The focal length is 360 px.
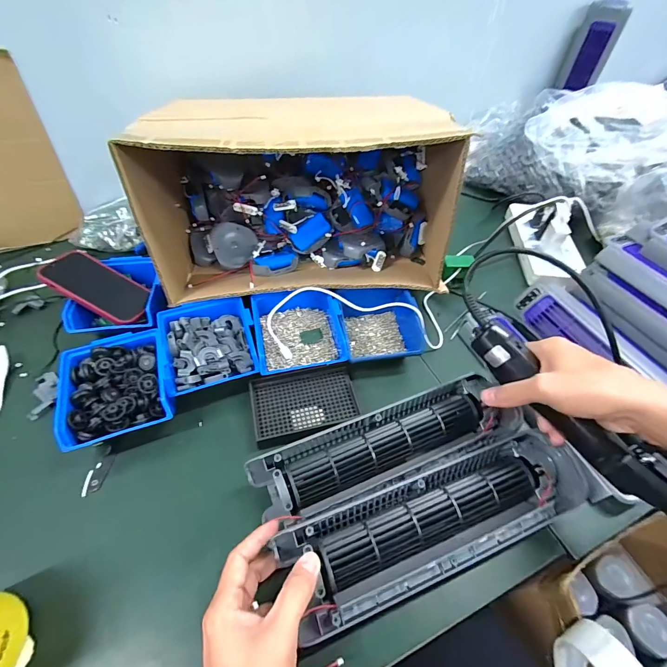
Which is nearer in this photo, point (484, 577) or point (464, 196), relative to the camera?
point (484, 577)

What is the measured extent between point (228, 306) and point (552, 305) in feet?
1.585

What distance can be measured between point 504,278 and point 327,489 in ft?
1.564

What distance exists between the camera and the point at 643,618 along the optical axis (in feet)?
2.201

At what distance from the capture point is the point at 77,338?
56.6 cm

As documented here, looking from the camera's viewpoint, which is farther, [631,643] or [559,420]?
[631,643]

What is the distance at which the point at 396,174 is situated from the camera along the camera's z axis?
0.570 metres

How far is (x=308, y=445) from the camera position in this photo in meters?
0.405

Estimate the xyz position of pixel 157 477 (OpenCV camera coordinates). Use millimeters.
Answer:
(-211, 172, 426)

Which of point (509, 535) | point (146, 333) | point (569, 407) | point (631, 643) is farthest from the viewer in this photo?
point (631, 643)

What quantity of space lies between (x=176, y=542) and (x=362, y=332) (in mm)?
353

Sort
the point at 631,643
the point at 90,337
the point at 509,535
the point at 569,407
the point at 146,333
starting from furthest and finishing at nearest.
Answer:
the point at 631,643
the point at 90,337
the point at 146,333
the point at 509,535
the point at 569,407

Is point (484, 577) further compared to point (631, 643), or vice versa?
point (631, 643)

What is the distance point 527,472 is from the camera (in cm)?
36.9

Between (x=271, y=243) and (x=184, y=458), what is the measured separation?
391 mm

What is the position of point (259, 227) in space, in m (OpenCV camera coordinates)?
(-0.131, -0.187, 0.632)

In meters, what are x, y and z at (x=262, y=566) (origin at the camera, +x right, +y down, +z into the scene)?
(-0.068, 0.224, 0.342)

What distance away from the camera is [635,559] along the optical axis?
99.5 centimetres

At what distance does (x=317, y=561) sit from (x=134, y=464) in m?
0.264

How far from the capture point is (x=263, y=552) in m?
0.347

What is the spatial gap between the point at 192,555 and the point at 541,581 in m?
0.562

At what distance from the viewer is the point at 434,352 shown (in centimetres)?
54.1

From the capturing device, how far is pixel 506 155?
796 millimetres
